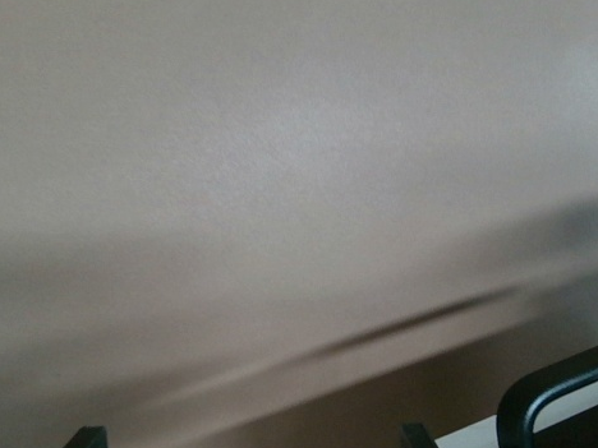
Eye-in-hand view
### For this image, is the camera closer to the point at 216,269 or not, when compared with the point at 547,121?
A) No
B) Yes
B

### Measure how far the point at 498,19 and the point at 389,420 are from each other.
A) 7.7 cm
B) 18.8 cm
C) 29.4 cm
D) 12.1 cm
C

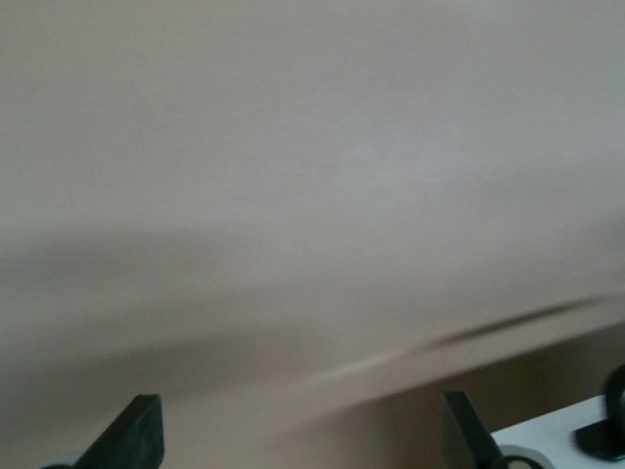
### For this image, is the camera closer to the point at 548,410 or not, when compared with the point at 141,317?
A) No
B) Yes
A

### Measure how far the point at 291,228 and the point at 126,249 are from each other.
A) 21.7 cm
B) 11.3 cm
C) 41.7 cm
D) 5.9 cm
B

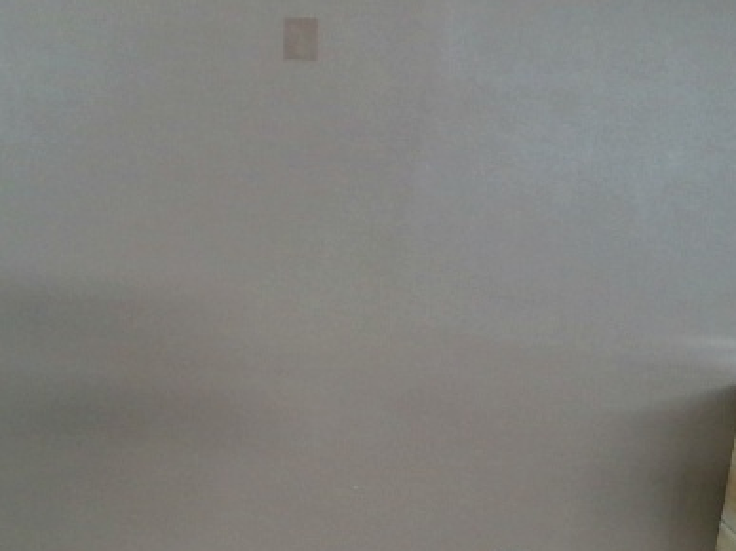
### Measure how far the point at 453,439 and the point at 525,529 are from each other.
A) 13.4 cm
B) 9.5 cm
B

